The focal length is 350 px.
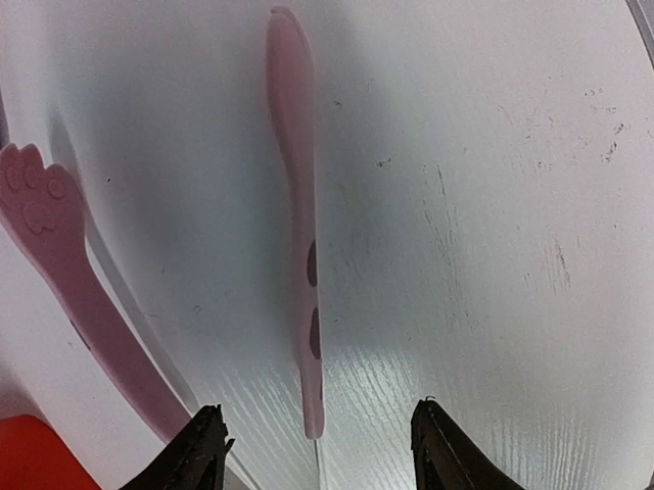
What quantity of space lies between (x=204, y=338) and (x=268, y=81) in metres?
0.093

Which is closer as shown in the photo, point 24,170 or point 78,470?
point 24,170

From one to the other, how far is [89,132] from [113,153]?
1.5 cm

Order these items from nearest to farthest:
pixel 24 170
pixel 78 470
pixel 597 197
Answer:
pixel 24 170 → pixel 597 197 → pixel 78 470

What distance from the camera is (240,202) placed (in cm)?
11.2

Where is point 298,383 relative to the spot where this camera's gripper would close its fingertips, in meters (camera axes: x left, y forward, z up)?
(0.007, 0.031, 0.001)

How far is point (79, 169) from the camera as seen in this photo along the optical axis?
0.361 ft

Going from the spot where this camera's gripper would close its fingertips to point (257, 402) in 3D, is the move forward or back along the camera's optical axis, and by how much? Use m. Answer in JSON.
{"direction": "forward", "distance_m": 0.033}

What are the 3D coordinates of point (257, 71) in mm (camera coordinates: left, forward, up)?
(21, 105, 57)

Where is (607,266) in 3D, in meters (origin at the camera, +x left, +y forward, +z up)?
(-0.124, 0.116, -0.009)

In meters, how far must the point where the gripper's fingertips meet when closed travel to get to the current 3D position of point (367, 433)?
0.048

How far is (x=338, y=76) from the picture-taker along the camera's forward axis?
0.105m

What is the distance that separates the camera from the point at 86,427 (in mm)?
132

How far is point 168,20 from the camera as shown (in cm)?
10.0

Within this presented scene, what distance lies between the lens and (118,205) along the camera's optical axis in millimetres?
113

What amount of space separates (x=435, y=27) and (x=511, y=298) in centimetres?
10.2

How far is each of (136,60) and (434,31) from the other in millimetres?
106

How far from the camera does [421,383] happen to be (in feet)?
0.408

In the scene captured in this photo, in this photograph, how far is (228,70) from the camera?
0.343ft

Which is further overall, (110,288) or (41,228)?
(110,288)

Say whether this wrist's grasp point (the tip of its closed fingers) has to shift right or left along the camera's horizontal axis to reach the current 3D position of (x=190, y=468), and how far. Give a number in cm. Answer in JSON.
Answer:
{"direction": "left", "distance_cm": 2.9}

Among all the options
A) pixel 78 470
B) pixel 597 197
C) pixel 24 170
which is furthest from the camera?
pixel 78 470

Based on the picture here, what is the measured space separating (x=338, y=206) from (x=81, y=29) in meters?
0.127

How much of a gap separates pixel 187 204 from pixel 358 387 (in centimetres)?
9.0

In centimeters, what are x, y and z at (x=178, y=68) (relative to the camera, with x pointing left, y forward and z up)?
(4.9, 10.4, 6.1)

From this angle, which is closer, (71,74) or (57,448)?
(71,74)

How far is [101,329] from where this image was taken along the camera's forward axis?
99mm
